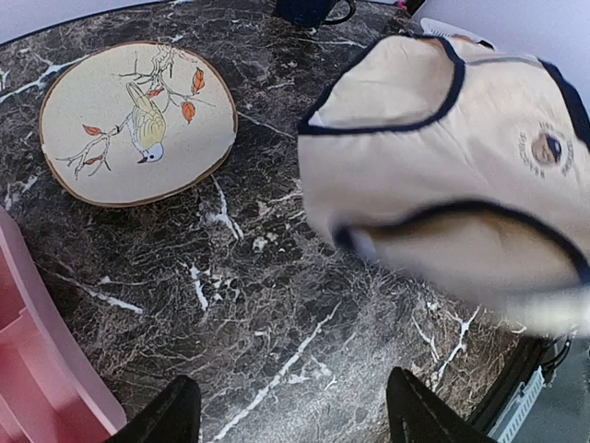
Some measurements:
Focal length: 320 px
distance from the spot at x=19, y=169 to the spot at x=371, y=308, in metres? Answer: Approx. 0.384 m.
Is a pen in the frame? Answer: No.
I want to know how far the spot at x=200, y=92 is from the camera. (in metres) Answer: Approx. 0.310 m.
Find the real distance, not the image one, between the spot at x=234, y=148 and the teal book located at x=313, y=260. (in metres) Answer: Not in view.
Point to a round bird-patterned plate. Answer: x=139, y=120
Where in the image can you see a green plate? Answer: Not in view.
